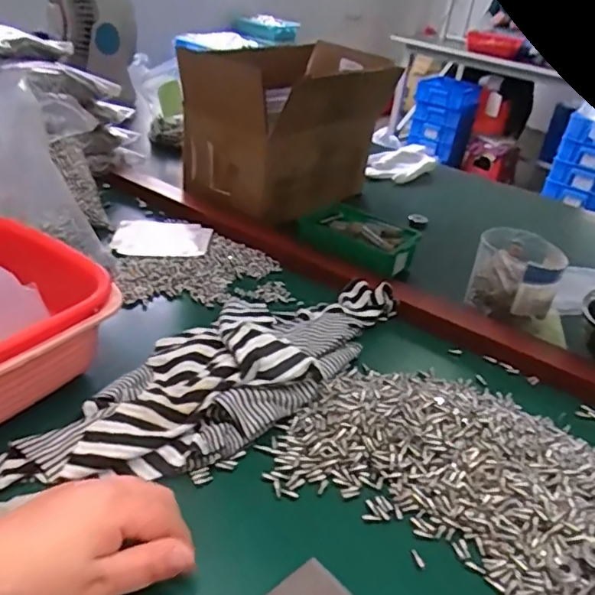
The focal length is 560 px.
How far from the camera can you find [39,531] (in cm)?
29.3

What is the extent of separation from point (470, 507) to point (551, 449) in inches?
4.08

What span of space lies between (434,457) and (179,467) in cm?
20.1

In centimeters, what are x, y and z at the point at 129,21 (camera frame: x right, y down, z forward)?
(-34.0, -55.9, 114.5)

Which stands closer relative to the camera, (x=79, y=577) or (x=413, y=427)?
(x=79, y=577)

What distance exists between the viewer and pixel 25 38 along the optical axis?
2.771ft

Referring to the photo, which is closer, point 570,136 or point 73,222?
point 73,222

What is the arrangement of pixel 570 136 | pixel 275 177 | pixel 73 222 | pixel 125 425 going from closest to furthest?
pixel 125 425, pixel 73 222, pixel 275 177, pixel 570 136

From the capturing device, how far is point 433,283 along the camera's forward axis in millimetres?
1052

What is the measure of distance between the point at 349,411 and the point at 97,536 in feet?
0.786

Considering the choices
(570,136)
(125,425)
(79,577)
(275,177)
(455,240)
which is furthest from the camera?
(570,136)

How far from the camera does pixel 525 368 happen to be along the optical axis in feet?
1.974

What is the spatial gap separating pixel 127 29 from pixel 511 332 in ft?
3.183

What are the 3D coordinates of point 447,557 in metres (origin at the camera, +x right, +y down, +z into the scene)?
(0.104, 0.181, 0.394)

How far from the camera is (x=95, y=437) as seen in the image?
0.425 metres

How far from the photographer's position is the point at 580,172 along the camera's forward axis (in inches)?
102.41

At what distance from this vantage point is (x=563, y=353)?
2.014ft

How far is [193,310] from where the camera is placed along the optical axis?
0.634 metres

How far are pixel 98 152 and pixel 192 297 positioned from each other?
392mm

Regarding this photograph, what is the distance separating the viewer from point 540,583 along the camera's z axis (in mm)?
381

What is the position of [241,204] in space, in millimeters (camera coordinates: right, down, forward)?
(-80, -132, 805)

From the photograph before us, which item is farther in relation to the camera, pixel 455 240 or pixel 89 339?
pixel 455 240

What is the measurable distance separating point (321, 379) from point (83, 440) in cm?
20.2
